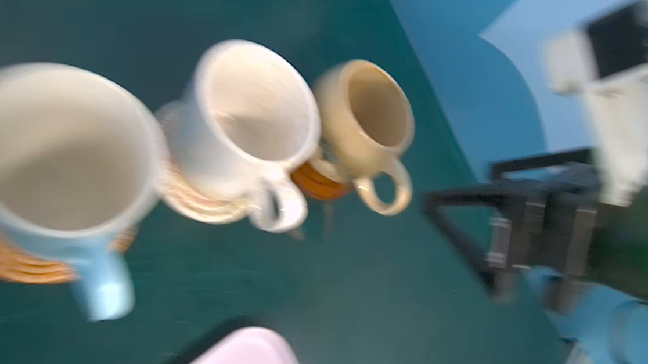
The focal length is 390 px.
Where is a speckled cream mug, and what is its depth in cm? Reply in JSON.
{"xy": [363, 101], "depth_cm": 37.8}
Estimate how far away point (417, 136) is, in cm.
52.6
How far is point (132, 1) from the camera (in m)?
0.344
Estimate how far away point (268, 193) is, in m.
0.278
